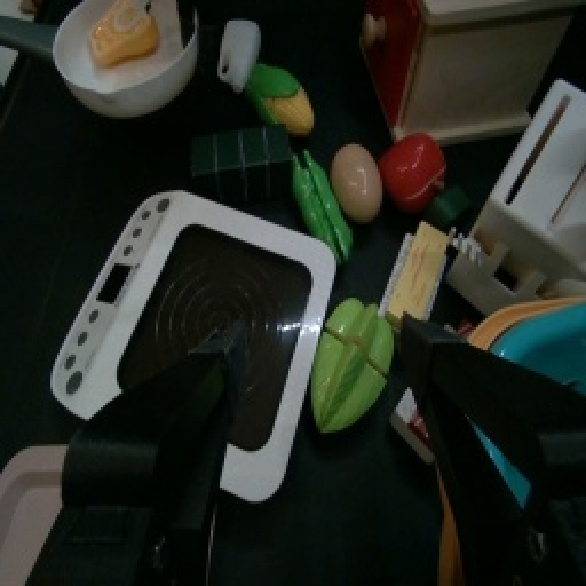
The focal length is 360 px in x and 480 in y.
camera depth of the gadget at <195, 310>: 27.8cm
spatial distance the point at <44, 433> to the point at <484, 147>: 46.3cm
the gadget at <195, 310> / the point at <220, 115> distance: 21.6cm
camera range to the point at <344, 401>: 25.1cm
